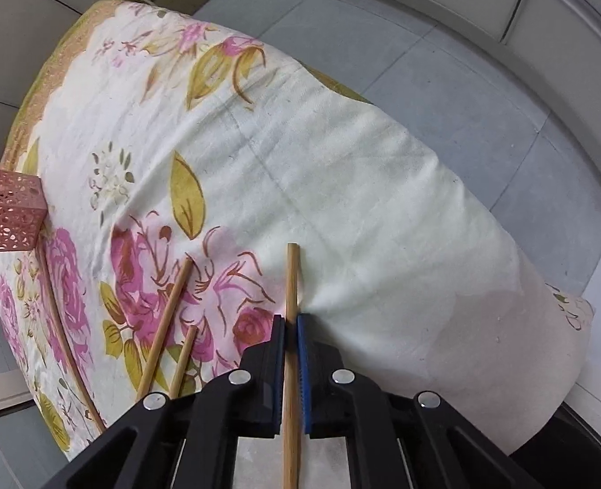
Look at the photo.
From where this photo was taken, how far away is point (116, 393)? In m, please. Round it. 0.16 m.
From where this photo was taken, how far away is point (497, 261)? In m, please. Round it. 0.10 m.
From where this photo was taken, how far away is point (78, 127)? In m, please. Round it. 0.19 m.
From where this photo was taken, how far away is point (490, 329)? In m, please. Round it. 0.10 m.
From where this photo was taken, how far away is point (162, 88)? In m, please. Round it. 0.16 m.
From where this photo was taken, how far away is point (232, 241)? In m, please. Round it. 0.14 m.
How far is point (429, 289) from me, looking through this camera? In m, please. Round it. It's 0.11 m away.
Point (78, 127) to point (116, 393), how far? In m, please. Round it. ~0.26 m
